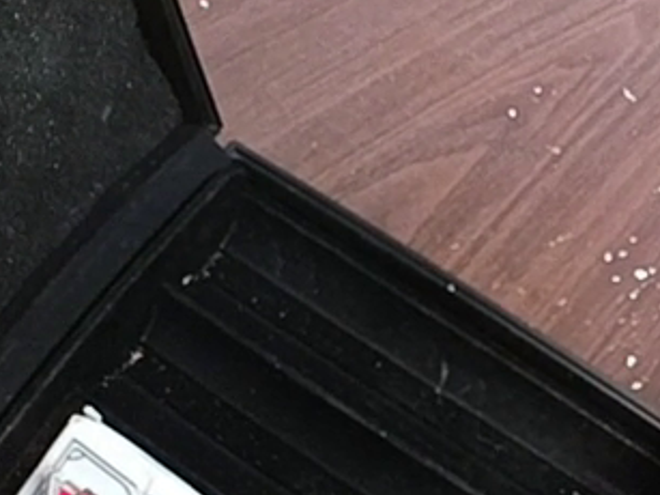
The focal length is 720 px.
At what distance from the camera does the spot at pixel (577,102) appear? Use centimetres. No need to be exact.
Answer:
It's roughly 32 cm from the lens.
depth of the spot at pixel (413,173)
Use centimetres. No need to be exact.
Answer:
Somewhere near 29 cm.
distance camera the spot at pixel (244,125)
Use centimetres. No need to be exact.
Answer:
I'd say 29 cm.
Tell me the distance from the viewpoint to the spot at pixel (173,52). Use centimetres. No need to be exact.
Answer:
Estimated at 22 cm.
What depth does the camera see the spot at pixel (188,125) at? Use centimetres. No need to be exact.
Answer:
I'd say 24 cm.
how far away is the spot at pixel (540,397) from the camera in this shot
Use centimetres. No need to be exact.
Answer:
Close to 23 cm.
Checking: how far is the spot at pixel (99,44) from my camera right now? Use centimetres. No need to be exact.
Answer:
Around 21 cm.
